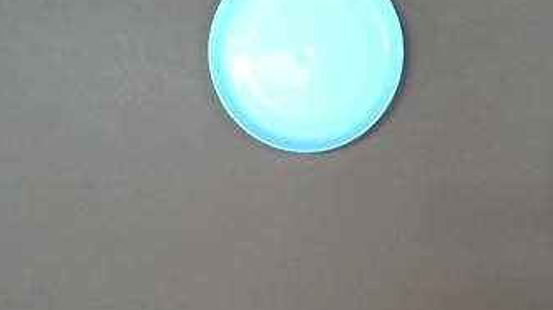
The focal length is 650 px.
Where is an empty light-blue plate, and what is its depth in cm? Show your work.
Pixel: (306, 50)
Endpoints: (208, 52), (404, 52)
Size in pixels = 404 - 208 = 196 px
True size ≈ 18.6 cm
Depth = focal length · true size / size in pixels = 650 · 18.6 / 196 = 61.7 cm
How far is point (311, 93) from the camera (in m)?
0.624
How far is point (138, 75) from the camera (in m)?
0.635
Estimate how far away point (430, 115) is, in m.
0.628
